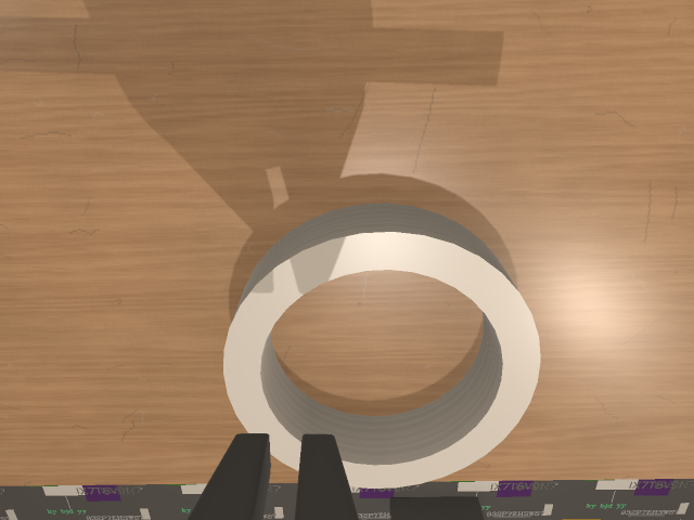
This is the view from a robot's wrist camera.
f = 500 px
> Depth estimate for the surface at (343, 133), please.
0.149 metres
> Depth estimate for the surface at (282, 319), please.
0.177 metres
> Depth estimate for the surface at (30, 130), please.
0.149 metres
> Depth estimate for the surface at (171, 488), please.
1.385 metres
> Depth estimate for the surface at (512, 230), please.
0.162 metres
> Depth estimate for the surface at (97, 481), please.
0.211 metres
